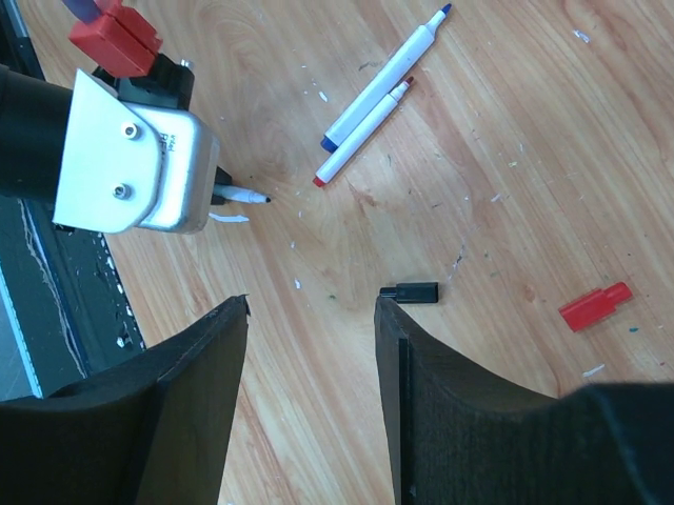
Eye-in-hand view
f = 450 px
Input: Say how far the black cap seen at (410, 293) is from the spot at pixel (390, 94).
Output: ~12 cm
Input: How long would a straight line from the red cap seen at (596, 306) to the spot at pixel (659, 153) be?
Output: ~9 cm
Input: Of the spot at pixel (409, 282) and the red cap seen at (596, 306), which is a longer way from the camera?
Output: the spot at pixel (409, 282)
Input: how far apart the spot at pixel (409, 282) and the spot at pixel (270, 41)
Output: ~19 cm
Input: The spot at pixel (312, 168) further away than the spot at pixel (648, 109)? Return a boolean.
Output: true
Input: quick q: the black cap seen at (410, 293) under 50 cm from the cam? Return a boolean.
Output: true
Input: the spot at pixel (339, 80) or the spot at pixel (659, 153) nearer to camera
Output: the spot at pixel (659, 153)
